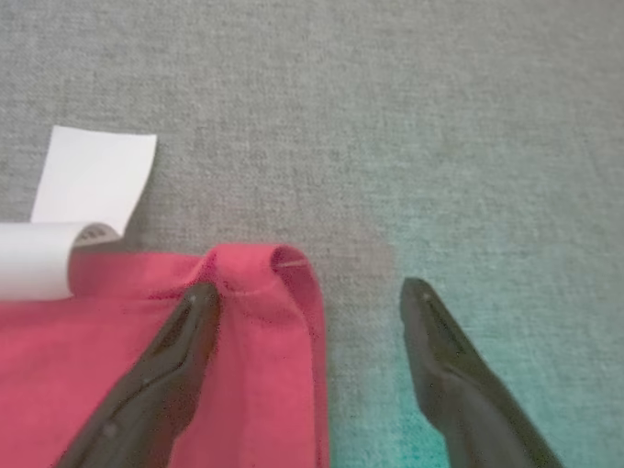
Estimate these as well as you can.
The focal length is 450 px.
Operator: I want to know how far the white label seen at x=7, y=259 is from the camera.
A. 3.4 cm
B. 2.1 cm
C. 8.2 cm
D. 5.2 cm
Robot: C. 8.2 cm
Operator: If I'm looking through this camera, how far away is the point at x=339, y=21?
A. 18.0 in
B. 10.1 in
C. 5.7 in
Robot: C. 5.7 in
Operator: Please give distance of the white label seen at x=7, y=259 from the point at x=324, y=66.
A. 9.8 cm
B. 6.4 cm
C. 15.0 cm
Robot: A. 9.8 cm
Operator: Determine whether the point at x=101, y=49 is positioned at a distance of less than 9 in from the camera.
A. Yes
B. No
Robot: A. Yes
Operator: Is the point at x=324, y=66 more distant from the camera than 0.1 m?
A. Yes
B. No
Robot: A. Yes
